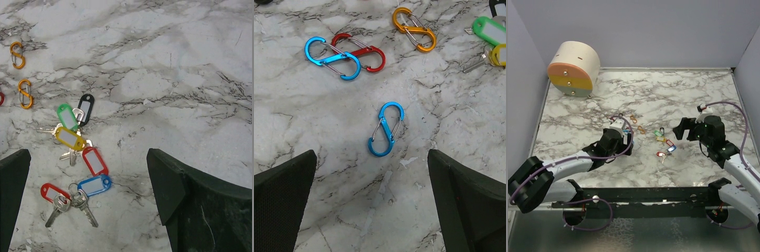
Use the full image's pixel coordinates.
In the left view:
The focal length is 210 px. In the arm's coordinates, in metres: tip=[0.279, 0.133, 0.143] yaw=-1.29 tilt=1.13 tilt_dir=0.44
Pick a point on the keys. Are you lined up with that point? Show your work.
Keys: pixel (72, 158)
Spot straight below the gripper: (123, 162)
Gap right in the picture ~ -0.073 m
Gap up in the picture ~ 0.007 m
Picture right, in the arm's axes = (cos(yaw), sin(yaw)) = (cos(-1.29), sin(-1.29)) = (0.277, -0.961)
Picture up, in the arm's axes = (-sin(yaw), cos(yaw)) = (0.961, 0.277)
Move = gap right * picture right + gap up * picture up = -0.073 * (0.277, -0.961) + 0.007 * (0.961, 0.277) = (-0.013, 0.072) m
Goal = tip + move = (0.279, 0.133) + (-0.013, 0.072) = (0.266, 0.205) m
Length of the move = sqrt((-0.013)**2 + 0.072**2) = 0.073 m
Lined up (within 0.02 m)? 0.073 >= 0.02, so no
